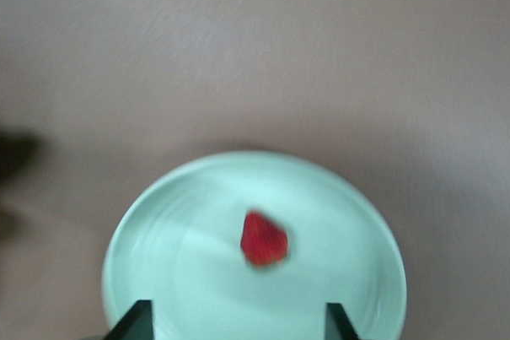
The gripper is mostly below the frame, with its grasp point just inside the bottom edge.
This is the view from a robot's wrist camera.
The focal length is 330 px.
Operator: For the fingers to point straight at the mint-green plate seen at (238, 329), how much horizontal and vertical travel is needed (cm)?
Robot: 0.6 cm left, 4.4 cm down
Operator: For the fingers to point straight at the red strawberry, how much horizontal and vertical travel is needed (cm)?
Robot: 1.2 cm right, 3.2 cm up
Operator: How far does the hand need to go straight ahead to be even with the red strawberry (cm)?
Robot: 4.0 cm
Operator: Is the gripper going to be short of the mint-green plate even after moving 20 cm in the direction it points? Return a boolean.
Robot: false
